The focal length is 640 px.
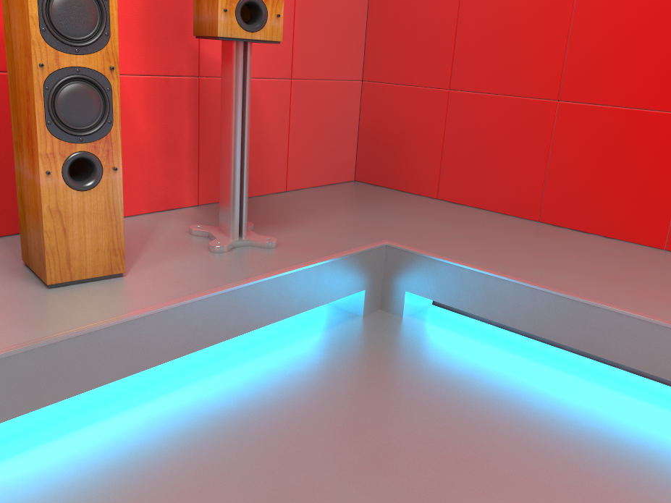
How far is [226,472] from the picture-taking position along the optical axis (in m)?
1.37

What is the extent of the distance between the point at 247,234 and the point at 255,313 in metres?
0.41

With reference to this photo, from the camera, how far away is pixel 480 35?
2721 mm

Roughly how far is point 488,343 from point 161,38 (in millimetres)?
1545

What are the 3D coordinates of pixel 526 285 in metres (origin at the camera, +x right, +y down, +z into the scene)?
(0.57, 0.10, 1.92)

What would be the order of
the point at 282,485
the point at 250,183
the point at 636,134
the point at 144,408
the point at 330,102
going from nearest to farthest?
the point at 282,485 → the point at 144,408 → the point at 636,134 → the point at 250,183 → the point at 330,102

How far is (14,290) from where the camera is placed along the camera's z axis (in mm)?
1606

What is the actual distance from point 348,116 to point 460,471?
6.83 ft

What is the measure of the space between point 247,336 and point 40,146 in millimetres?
834

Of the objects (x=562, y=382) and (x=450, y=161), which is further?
(x=450, y=161)

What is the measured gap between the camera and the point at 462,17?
9.04ft

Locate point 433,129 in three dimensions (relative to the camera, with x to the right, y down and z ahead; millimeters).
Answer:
(450, -563, 2952)

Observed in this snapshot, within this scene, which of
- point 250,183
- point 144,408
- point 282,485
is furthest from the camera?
point 250,183

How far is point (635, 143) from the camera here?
240 centimetres

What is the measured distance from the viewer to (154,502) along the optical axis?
1268 mm

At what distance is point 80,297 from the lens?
159 centimetres

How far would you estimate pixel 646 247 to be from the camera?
7.98 ft

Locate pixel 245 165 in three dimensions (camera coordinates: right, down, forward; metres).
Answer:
(-0.28, -0.27, 2.03)

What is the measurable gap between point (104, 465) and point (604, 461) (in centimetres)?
113

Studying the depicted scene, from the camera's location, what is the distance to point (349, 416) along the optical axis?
1618mm

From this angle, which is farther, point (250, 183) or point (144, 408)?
point (250, 183)

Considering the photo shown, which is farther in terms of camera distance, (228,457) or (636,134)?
(636,134)

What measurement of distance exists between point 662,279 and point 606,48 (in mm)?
923
